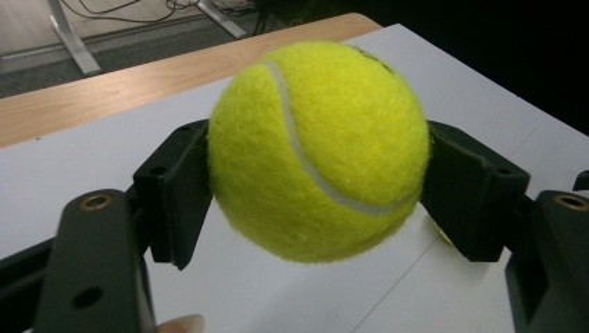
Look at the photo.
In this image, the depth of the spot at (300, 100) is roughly 7.4 cm.
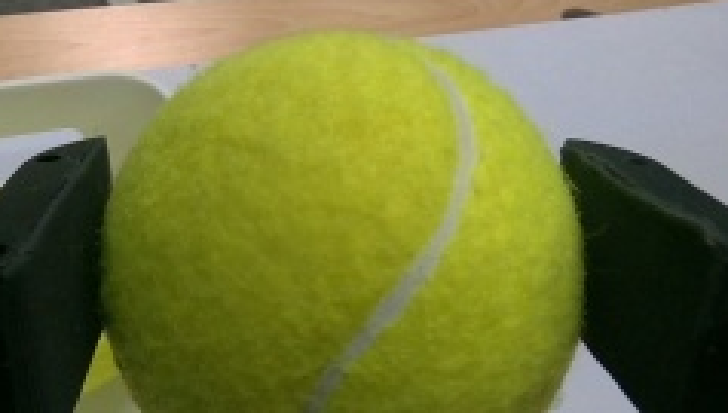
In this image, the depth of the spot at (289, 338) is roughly 7.5 cm.
